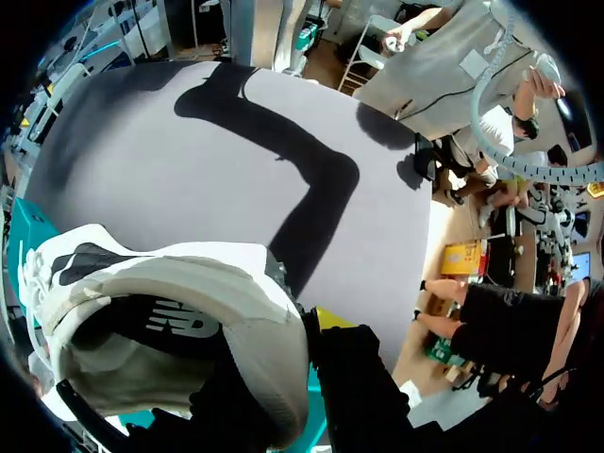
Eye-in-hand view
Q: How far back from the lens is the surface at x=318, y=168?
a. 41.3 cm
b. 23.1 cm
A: a.
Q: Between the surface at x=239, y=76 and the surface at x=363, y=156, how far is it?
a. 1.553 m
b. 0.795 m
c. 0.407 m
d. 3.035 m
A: c.
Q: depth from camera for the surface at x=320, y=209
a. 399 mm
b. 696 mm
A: a.
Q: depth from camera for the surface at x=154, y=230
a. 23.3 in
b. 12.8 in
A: b.
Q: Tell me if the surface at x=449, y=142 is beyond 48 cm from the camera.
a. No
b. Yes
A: b.
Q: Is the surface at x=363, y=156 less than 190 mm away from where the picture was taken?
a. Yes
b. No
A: b.
